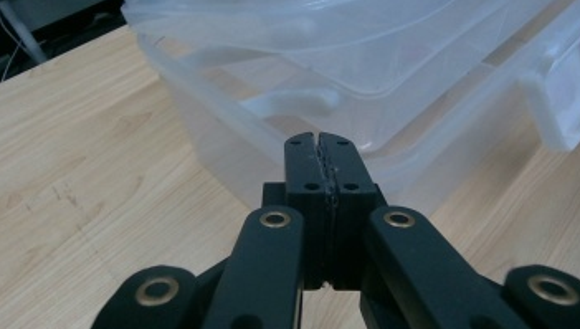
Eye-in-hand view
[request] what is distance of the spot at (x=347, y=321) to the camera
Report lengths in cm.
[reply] 19.0cm
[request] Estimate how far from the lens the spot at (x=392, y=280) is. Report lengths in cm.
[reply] 6.6cm
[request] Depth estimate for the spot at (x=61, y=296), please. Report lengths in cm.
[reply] 21.3cm
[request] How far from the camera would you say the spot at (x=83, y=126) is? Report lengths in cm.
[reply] 32.1cm
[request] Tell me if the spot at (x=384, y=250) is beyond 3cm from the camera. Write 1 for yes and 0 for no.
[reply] 1
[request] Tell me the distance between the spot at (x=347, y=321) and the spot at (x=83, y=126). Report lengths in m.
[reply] 0.279m
